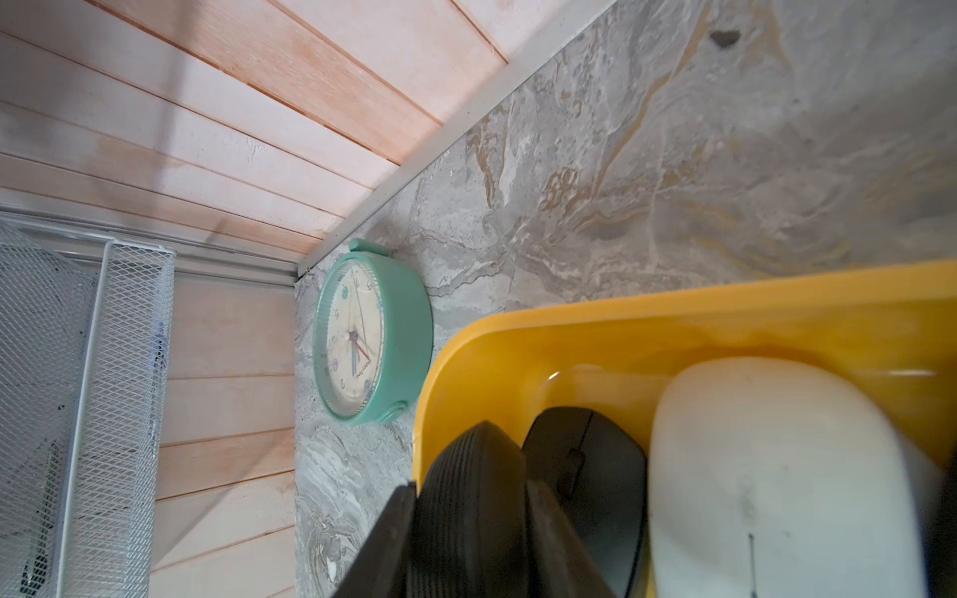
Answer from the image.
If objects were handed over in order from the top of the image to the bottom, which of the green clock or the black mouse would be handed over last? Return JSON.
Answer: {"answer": "the black mouse"}
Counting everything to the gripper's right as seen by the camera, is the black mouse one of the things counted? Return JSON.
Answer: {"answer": "yes"}
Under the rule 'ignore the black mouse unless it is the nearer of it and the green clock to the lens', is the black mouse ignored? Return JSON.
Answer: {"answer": "no"}
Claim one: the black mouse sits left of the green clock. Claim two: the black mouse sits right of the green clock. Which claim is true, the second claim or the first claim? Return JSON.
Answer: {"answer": "the second claim"}
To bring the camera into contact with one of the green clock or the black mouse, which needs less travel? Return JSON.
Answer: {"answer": "the black mouse"}
